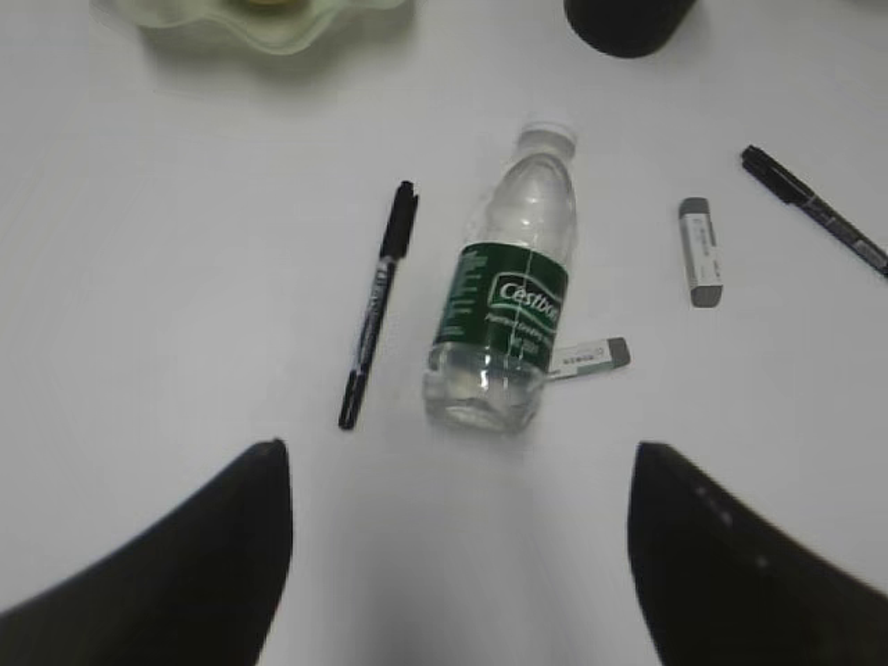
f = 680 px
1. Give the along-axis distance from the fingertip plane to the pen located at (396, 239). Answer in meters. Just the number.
0.260
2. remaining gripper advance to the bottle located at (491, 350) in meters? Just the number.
0.183
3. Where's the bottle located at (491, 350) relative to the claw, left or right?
right
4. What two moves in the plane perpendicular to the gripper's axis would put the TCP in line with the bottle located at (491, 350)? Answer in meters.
right by 0.018, down by 0.057
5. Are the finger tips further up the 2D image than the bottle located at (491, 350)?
no
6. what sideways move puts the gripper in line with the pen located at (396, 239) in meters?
left by 0.031
